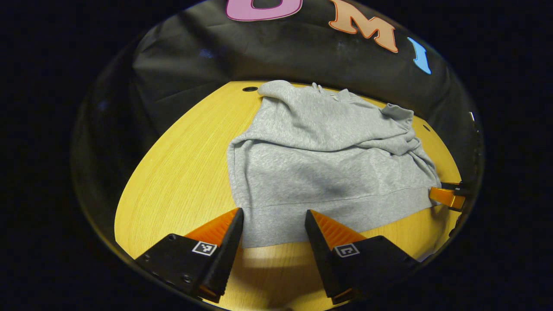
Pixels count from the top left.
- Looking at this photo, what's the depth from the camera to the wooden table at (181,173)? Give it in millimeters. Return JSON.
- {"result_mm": 180}
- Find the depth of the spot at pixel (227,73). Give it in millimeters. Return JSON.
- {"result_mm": 454}
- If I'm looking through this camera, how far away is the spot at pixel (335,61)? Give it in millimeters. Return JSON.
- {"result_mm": 353}
